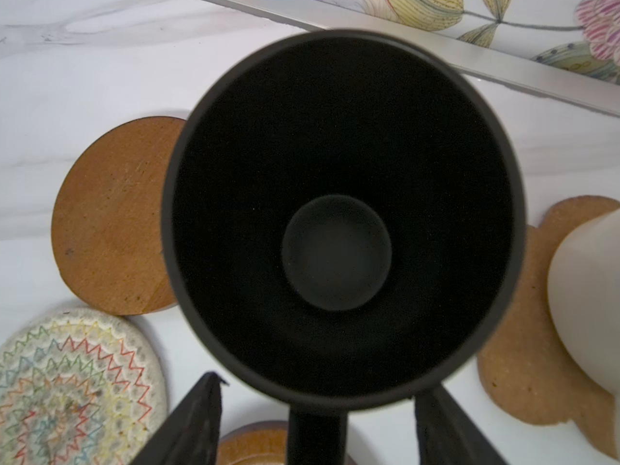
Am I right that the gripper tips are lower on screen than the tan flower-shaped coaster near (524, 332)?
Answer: yes
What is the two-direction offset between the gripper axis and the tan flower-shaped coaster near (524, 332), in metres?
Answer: right by 0.104 m / down by 0.036 m
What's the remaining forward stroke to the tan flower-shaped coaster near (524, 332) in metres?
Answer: 0.058 m
